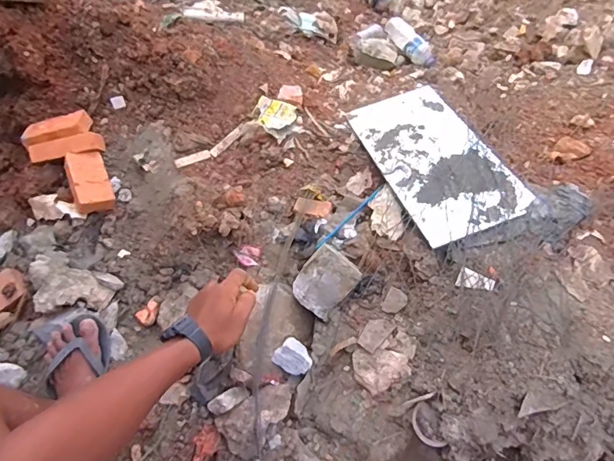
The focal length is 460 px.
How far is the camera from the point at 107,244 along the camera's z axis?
110.4 centimetres

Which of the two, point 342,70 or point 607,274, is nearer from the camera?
point 607,274

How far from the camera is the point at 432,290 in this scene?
0.941 meters

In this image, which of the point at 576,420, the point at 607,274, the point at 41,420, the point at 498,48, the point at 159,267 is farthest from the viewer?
the point at 498,48

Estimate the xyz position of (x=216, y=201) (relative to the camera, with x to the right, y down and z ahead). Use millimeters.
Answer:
(-211, -68, 1084)

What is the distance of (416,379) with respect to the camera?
0.899 meters

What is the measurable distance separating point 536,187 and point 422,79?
62.0 centimetres

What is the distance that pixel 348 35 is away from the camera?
1752 mm

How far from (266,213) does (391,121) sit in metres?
0.415

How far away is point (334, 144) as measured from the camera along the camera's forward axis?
1204 mm

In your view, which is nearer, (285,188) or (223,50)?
(285,188)

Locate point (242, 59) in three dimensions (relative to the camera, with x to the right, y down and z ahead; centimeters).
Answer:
(-18.4, -48.6, 132.1)

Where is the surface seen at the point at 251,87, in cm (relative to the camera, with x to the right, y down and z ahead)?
(-15.3, -39.7, 129.1)

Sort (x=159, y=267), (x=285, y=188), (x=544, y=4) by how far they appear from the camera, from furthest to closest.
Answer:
(x=544, y=4) → (x=285, y=188) → (x=159, y=267)

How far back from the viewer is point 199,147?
46.42 inches

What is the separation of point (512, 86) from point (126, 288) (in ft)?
3.852

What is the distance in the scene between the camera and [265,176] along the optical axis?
3.783ft

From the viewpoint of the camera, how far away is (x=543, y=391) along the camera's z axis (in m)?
0.795

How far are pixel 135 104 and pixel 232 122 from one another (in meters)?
0.277

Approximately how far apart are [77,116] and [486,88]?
1.143 m

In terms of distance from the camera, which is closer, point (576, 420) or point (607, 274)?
point (576, 420)

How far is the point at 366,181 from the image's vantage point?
1.150 m

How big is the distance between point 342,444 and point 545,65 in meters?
1.174
